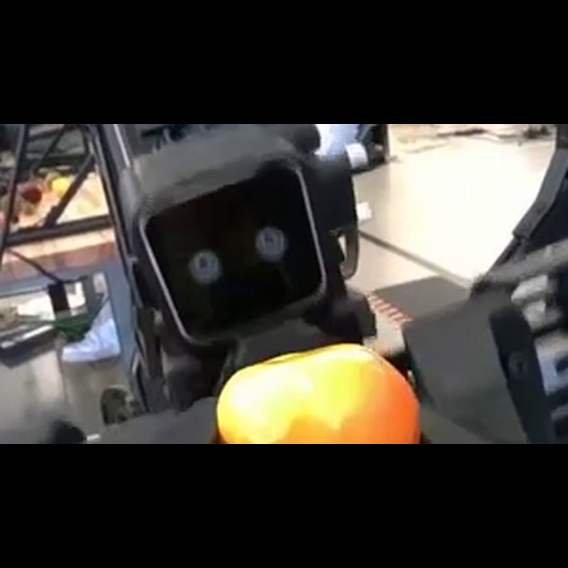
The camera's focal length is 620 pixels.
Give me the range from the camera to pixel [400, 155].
5.96 m
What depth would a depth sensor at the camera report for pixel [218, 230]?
0.16 m
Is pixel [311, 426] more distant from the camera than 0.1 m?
no
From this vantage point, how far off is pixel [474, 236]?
3.86 m
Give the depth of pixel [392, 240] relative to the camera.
3.93 m
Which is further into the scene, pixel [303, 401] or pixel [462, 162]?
pixel [462, 162]
